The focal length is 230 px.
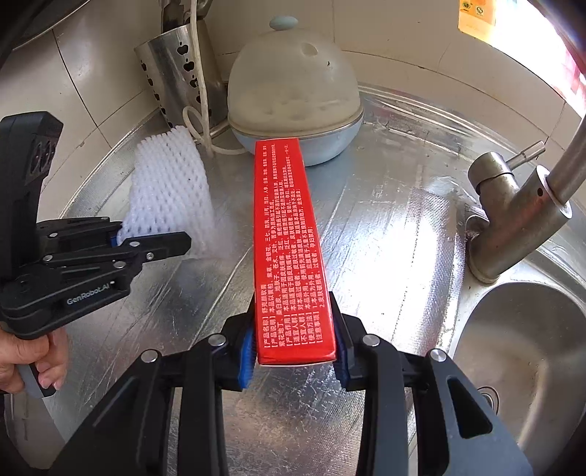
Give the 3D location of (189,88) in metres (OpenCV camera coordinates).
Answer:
(-0.122, -0.188, 0.209)

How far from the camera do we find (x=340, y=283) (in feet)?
0.52

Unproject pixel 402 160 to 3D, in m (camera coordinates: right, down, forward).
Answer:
(0.124, -0.090, 0.214)

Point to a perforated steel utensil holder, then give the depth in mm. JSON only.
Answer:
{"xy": [180, 73], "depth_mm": 188}

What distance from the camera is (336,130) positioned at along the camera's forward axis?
0.562 feet

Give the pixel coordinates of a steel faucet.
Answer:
(513,212)

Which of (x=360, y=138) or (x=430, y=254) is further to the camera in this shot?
(x=360, y=138)

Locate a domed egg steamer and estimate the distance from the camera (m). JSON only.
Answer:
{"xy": [293, 95], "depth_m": 0.152}

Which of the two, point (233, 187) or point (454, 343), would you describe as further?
point (233, 187)

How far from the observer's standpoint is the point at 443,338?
0.398 feet

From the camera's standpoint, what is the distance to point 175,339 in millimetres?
147

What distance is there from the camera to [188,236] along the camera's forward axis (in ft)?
0.45

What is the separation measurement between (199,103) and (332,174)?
0.625 feet

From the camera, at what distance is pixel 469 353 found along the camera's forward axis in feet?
0.41

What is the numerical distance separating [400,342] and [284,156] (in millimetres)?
145

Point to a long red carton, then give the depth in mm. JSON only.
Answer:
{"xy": [286, 234], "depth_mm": 103}

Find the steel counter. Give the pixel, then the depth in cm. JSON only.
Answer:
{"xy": [385, 227], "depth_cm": 17.6}

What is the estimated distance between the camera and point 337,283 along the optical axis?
0.518 ft

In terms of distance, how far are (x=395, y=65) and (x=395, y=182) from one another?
143 millimetres

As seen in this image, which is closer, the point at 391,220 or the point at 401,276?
the point at 401,276

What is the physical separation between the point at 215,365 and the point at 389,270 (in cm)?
13.8

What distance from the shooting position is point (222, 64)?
0.26 metres
